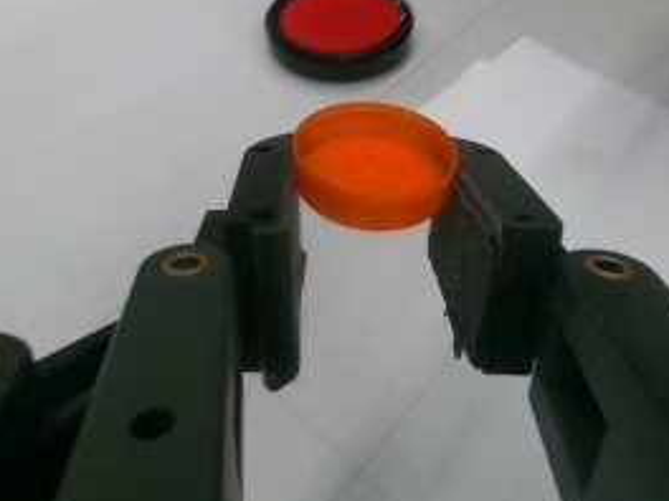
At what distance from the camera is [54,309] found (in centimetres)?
18.3

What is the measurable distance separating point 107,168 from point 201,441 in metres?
0.19

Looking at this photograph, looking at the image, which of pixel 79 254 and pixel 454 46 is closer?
pixel 79 254

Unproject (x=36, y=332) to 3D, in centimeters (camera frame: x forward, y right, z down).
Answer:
(17.8, -9.7, 2.7)

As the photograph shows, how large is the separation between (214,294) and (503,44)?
0.768 ft

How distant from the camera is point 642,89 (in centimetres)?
23.9

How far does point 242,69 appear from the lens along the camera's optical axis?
0.823ft

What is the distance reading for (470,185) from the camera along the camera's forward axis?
9.3 cm

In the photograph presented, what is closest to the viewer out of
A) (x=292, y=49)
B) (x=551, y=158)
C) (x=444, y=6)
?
(x=551, y=158)

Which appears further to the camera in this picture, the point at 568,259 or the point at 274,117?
the point at 274,117

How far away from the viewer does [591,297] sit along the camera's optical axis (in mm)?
70

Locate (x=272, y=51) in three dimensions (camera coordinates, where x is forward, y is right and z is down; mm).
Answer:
(257, -29, -94)

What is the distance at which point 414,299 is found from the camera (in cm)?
18.4

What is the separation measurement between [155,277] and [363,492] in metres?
0.10

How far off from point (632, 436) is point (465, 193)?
0.156 ft

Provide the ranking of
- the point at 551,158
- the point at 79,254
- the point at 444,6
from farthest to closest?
the point at 444,6
the point at 551,158
the point at 79,254

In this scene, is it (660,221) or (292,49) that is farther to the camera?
(292,49)

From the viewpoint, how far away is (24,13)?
10.99 inches

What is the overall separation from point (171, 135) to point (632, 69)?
20.7 centimetres

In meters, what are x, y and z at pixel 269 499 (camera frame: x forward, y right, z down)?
(0.150, -0.018, 0.068)

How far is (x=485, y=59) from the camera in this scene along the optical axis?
0.25 m

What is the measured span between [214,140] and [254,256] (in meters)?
0.16

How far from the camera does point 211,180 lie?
214mm
